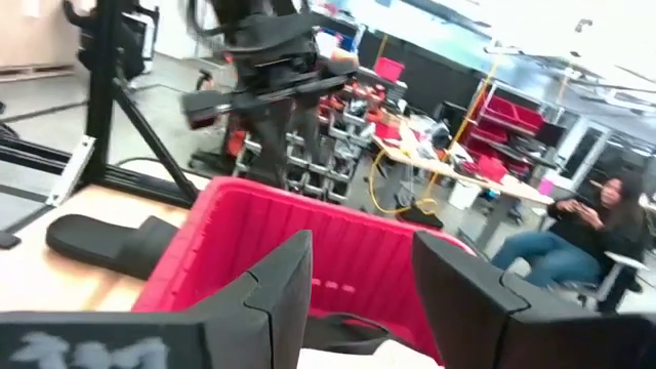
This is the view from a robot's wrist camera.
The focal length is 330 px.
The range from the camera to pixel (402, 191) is 2.99 m.
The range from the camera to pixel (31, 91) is 2.96 m.
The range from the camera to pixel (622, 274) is 2.18 m.
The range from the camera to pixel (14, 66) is 2.92 m.
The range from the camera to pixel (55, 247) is 0.50 m.
